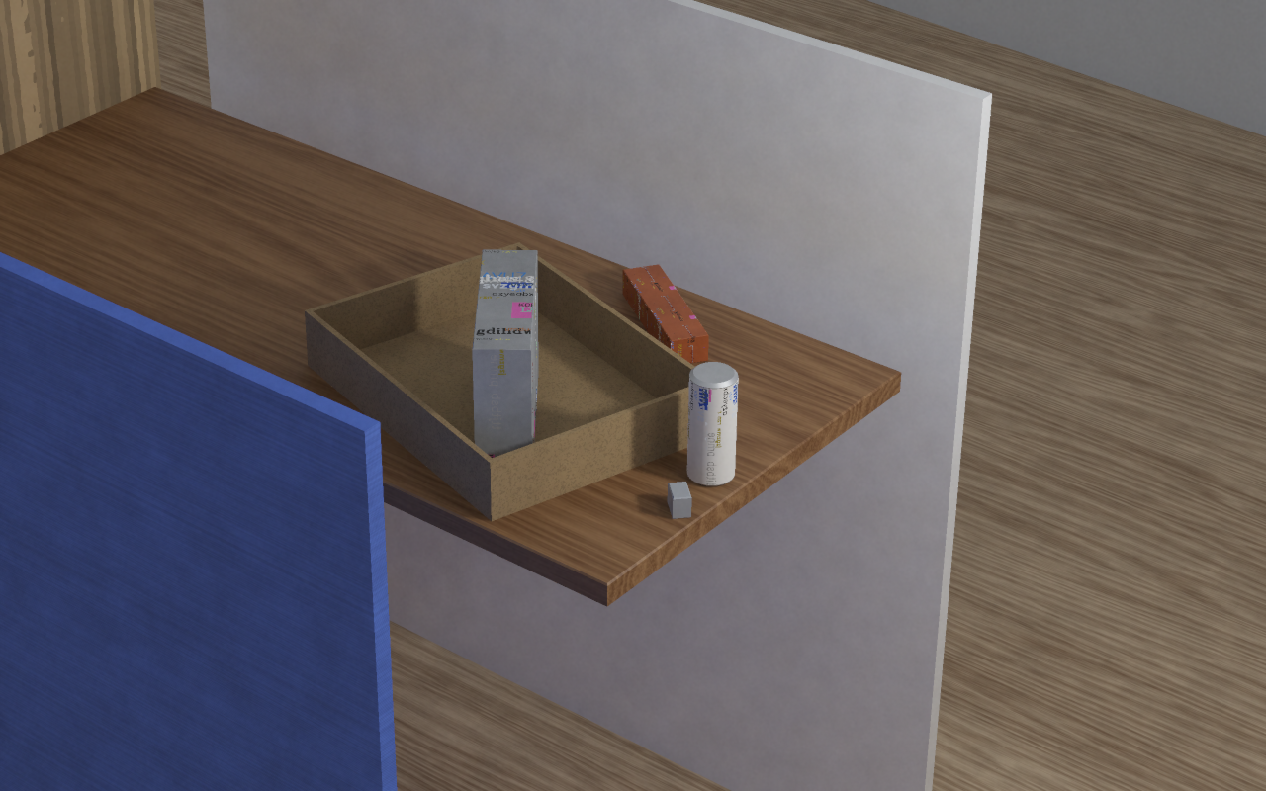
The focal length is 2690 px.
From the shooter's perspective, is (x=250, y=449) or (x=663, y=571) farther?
(x=663, y=571)

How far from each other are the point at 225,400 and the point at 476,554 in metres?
1.571

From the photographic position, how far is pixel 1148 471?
4620mm

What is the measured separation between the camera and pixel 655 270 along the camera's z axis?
10.880 feet

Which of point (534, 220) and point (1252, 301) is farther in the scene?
point (1252, 301)

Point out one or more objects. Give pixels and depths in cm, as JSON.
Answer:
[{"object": "block", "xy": [679, 499], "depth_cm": 289.9}, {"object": "can", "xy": [712, 424], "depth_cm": 291.9}]

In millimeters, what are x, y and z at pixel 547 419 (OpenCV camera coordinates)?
(-98, 28, 3078)

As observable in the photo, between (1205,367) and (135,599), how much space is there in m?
2.710

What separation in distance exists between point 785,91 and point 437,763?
1.211m

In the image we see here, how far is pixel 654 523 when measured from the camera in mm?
2904

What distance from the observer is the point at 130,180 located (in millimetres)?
3591

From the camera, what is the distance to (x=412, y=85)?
3690mm

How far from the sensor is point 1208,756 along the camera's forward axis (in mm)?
3958

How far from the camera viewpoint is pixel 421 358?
319.3 cm

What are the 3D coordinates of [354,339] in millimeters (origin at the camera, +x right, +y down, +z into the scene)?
(-331, -66, 3197)

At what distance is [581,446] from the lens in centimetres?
293.5

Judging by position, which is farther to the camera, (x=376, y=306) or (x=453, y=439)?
(x=376, y=306)

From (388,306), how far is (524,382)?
35.5 cm
